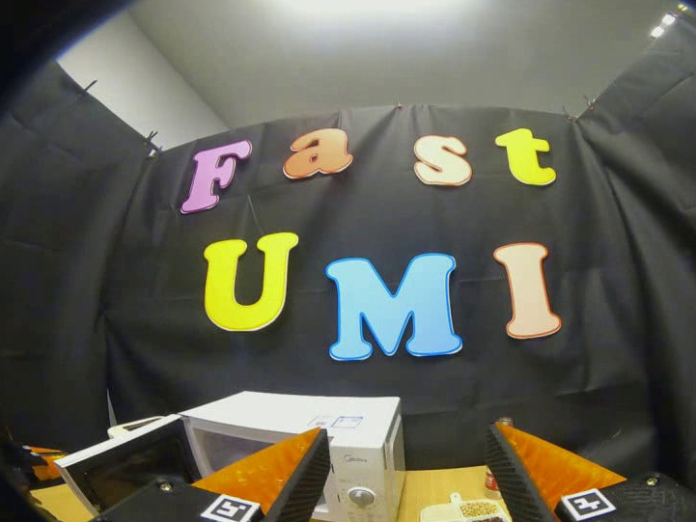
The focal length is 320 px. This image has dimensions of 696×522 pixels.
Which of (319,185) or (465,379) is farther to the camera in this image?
(319,185)

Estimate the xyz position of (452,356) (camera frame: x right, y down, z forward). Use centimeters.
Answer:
(26.1, 27.3, 71.2)

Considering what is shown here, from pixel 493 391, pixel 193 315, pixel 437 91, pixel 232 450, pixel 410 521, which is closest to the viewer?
pixel 410 521

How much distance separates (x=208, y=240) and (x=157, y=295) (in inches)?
11.14

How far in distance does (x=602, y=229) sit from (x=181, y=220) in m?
1.415

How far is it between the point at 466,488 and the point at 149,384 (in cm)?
102.8

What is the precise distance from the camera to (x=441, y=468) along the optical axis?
0.601m

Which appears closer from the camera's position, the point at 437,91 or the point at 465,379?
the point at 465,379

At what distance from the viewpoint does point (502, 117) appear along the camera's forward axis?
95.7cm

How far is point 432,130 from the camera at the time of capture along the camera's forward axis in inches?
38.33

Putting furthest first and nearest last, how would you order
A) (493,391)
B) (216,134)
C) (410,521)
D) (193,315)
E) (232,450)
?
(216,134) > (193,315) > (493,391) > (232,450) > (410,521)

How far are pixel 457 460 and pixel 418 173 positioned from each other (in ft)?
3.125

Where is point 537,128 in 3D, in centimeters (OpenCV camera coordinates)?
(66.8, -60.3, 91.2)

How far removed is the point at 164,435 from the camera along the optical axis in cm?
38.9

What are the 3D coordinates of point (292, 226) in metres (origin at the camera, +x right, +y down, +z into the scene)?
(-0.167, -0.121, 0.921)

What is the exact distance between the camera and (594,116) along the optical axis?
764 mm

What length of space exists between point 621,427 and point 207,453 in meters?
1.072

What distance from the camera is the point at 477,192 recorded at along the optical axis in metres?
0.859

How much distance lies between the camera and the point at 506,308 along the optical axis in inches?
28.57

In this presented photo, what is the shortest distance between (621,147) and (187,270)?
4.917 feet

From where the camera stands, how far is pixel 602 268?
0.680 m

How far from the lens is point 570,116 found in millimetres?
907

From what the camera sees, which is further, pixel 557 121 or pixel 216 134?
pixel 216 134
